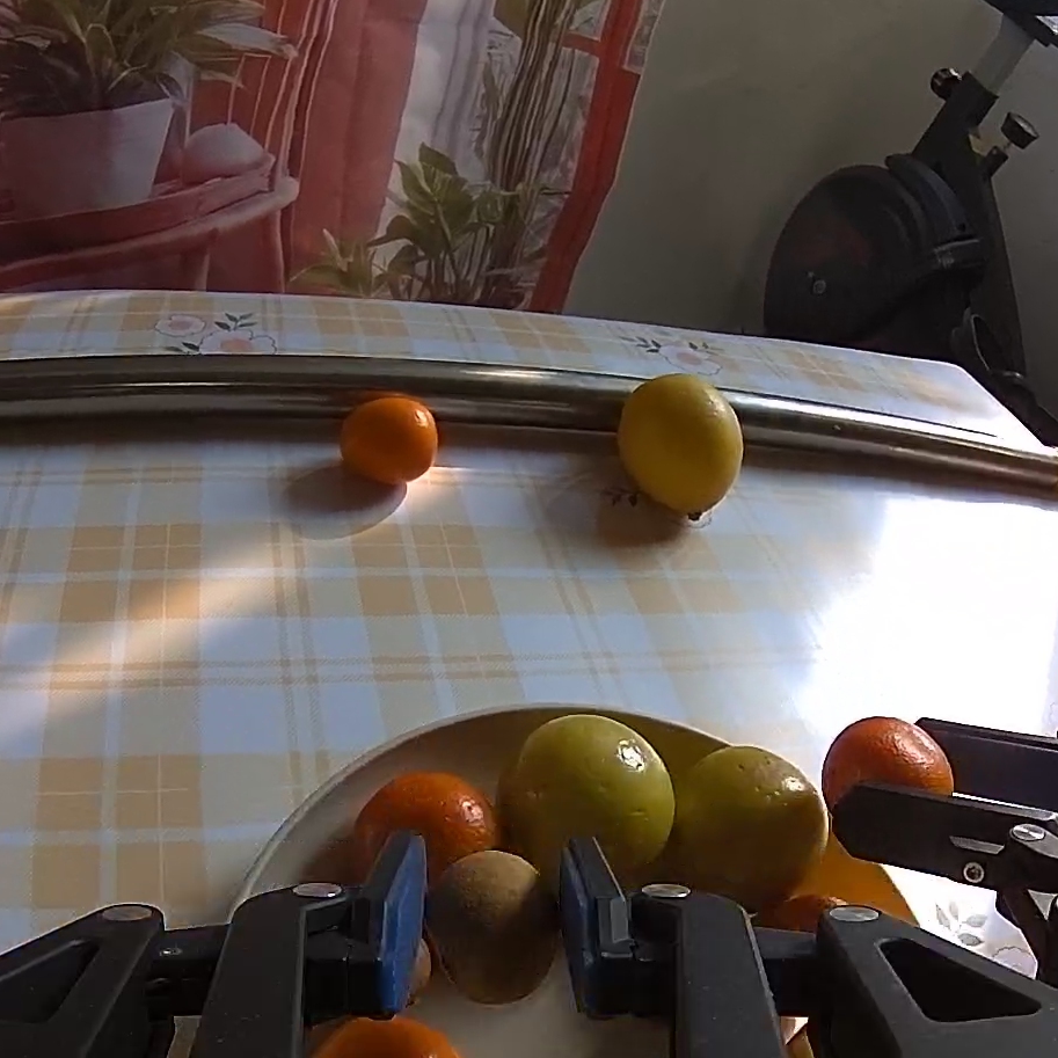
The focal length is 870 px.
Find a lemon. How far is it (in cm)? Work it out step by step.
Position in the image: (680, 440)
Opposite edges: (630, 394), (727, 491)
Apparent size = √((727 - 630)² + (491 - 394)²) = 137 px
Physical size ≈ 5.9 cm
Distance = focal length × physical size / apparent size = 870 × 5.9 / 137 = 37.5 cm
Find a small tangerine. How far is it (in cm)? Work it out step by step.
Position in the image: (391, 438)
Opposite edges: (340, 448), (438, 434)
Apparent size = √((438 - 340)² + (448 - 434)²) = 99 px
Physical size ≈ 3.9 cm
Distance = focal length × physical size / apparent size = 870 × 3.9 / 99 = 34.3 cm
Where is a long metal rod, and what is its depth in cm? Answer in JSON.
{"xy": [41, 403], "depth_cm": 31.6}
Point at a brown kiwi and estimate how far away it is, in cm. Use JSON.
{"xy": [493, 925], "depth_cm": 13.5}
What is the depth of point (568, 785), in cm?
20.8
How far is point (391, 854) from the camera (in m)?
0.130
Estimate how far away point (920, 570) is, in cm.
39.6
